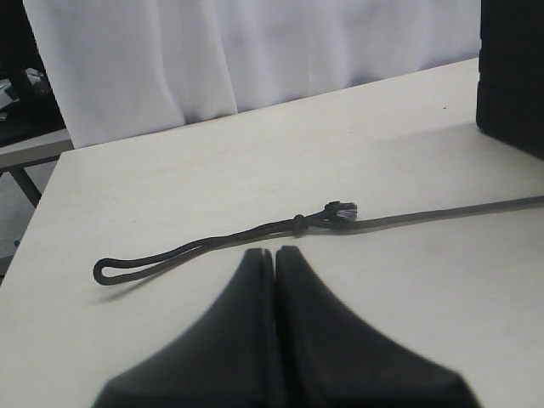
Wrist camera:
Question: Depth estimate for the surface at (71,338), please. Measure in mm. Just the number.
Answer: 347

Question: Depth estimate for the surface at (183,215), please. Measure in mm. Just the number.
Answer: 470

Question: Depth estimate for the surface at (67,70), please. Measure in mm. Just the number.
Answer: 595

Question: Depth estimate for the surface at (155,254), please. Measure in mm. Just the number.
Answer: 421

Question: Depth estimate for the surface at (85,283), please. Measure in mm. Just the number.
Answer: 400

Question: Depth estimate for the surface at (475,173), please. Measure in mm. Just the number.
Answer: 450

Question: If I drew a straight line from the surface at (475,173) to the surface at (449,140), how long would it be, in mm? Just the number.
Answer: 77

